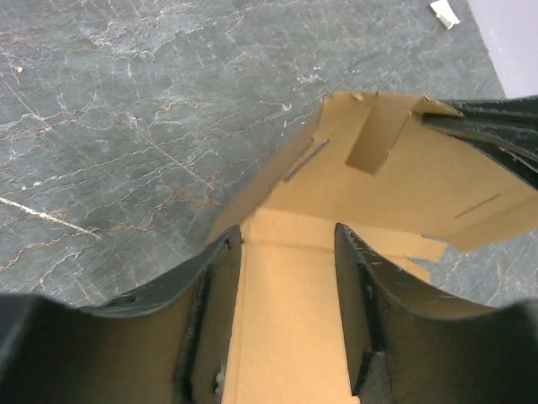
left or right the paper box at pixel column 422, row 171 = Right.
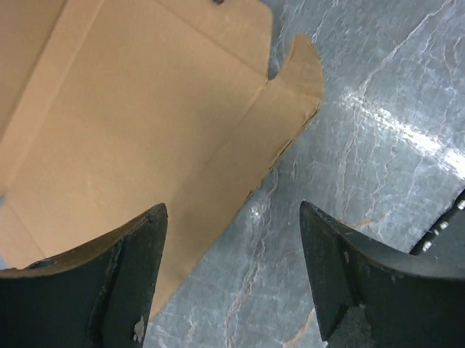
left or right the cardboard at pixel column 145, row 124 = Left.
